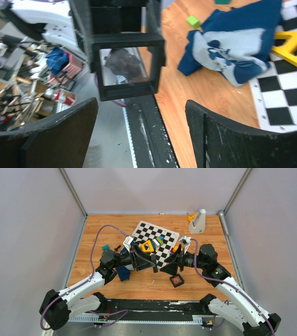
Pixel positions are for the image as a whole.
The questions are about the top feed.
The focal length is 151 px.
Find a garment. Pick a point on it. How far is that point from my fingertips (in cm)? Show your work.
Where the fingertips would meet: pixel (141, 101), depth ≈ 14.9 cm
Garment: pixel (235, 52), depth ≈ 35.1 cm
Ahead = object depth − fingertip depth = 35.1 − 14.9 = 20.2 cm
Right of the fingertips ≈ 21.3 cm
Down from the fingertips ≈ -9.0 cm
Total distance = √(ahead² + right² + down²) = √(20.2² + 21.3² + (-9.0)²) = 30.7 cm
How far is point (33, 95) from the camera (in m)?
2.711
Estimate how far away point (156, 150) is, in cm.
41.7
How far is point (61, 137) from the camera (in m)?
0.087
